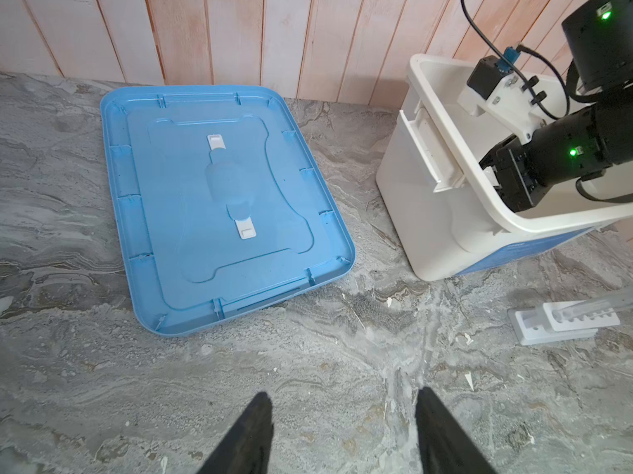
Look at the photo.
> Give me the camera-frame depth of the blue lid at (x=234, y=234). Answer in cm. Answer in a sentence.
The estimated depth of the blue lid at (x=234, y=234) from the camera is 33.6cm.
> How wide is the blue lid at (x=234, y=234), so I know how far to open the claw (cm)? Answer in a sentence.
The width across the blue lid at (x=234, y=234) works out to 25.4cm.
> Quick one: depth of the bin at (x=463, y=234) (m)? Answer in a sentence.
The estimated depth of the bin at (x=463, y=234) from the camera is 0.289m.
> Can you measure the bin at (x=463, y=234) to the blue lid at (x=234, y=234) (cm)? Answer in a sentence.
Taking depth into account, the bin at (x=463, y=234) and the blue lid at (x=234, y=234) are 26.0cm apart.
